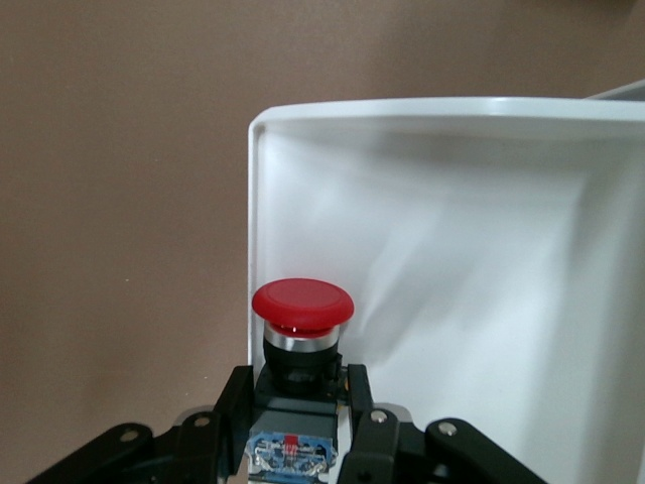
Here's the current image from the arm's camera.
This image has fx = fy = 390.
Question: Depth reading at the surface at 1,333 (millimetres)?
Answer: About 344 mm

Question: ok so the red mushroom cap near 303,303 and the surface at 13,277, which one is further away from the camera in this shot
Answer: The surface at 13,277

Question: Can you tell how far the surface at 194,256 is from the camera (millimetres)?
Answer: About 325 mm

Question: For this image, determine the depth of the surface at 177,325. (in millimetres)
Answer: About 338 mm

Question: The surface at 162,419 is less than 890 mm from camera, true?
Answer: Yes

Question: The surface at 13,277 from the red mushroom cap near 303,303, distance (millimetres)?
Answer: About 320 mm

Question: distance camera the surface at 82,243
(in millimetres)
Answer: About 324 mm

